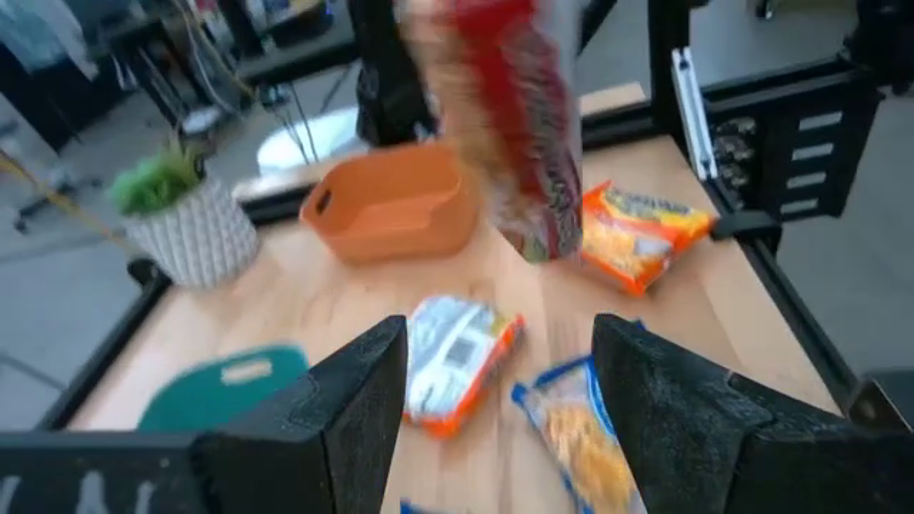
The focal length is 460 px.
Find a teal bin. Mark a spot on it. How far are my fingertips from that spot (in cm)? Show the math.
Where the fingertips would meet: pixel (503, 342), depth ≈ 11.0 cm
Teal bin: pixel (217, 391), depth ≈ 41.0 cm
Forward = object depth - fingertip depth = 41.0 - 11.0 = 30.0 cm
Right of the fingertips ≈ -22.7 cm
Down from the fingertips ≈ 9.7 cm
Total distance = √(forward² + right² + down²) = √(30.0² + (-22.7)² + 9.7²) = 38.9 cm
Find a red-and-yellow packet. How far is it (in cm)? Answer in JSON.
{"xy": [643, 227], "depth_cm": 43.8}
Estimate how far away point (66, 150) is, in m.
5.19
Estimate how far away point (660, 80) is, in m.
0.56
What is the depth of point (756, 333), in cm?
36.2
